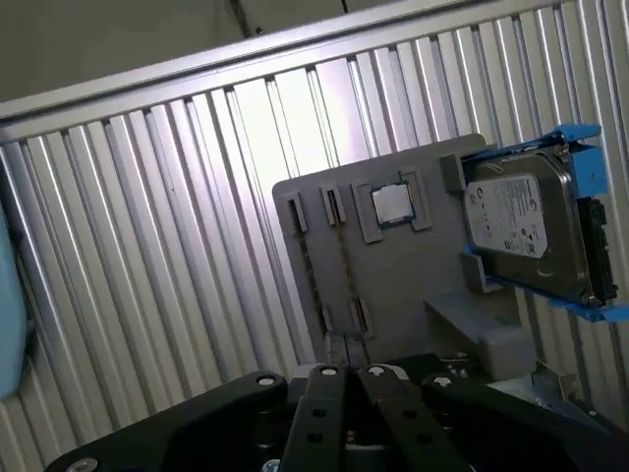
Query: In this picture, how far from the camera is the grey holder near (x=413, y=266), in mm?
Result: about 370 mm
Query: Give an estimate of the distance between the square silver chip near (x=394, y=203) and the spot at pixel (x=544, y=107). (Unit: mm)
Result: about 174 mm
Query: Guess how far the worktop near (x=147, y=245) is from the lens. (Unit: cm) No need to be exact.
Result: about 37 cm
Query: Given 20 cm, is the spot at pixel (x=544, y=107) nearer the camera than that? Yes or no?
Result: no
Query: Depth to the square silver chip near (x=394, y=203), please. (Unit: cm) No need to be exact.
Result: about 35 cm
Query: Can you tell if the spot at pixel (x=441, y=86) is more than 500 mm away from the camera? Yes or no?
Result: no
